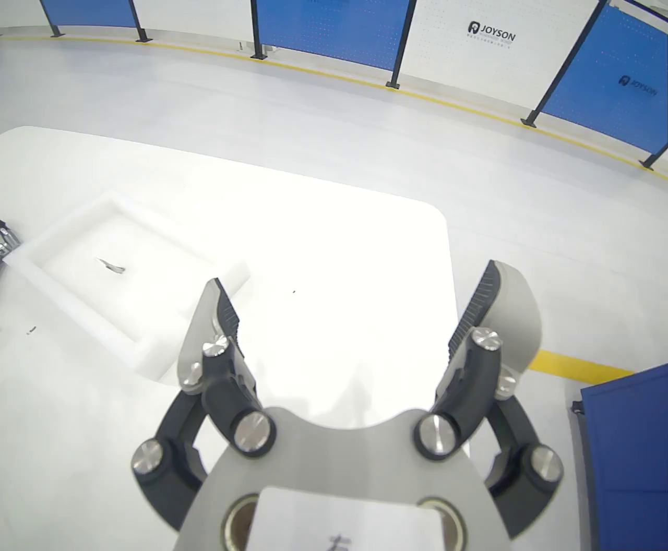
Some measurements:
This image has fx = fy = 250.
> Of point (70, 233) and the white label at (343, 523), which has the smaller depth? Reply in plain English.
the white label at (343, 523)
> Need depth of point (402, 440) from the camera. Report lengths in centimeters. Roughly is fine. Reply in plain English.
Estimated at 6 centimetres.
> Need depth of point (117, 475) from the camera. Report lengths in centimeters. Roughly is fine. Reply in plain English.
It's about 20 centimetres away.
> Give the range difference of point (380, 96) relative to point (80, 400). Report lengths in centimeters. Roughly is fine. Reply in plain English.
Roughly 208 centimetres farther from the camera.
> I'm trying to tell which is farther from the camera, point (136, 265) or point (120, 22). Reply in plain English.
The farther one is point (120, 22).
